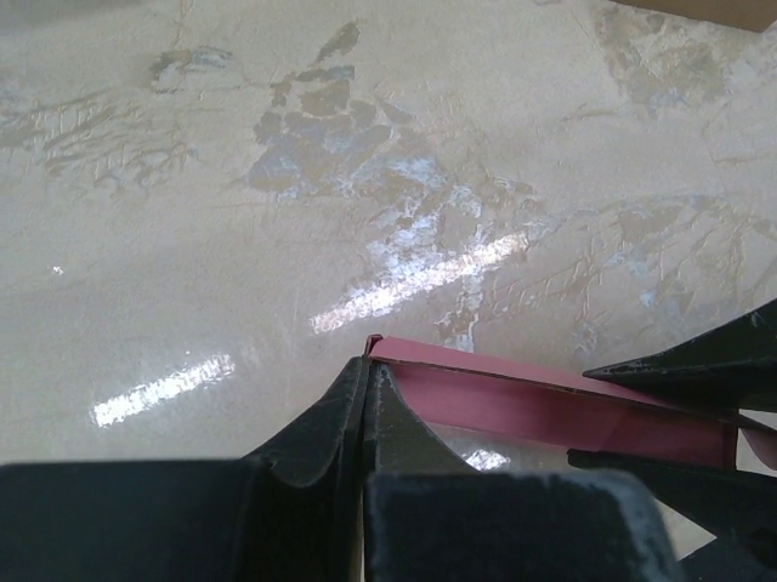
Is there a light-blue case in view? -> No.
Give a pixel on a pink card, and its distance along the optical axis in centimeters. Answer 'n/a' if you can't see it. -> (546, 401), 15.7 cm
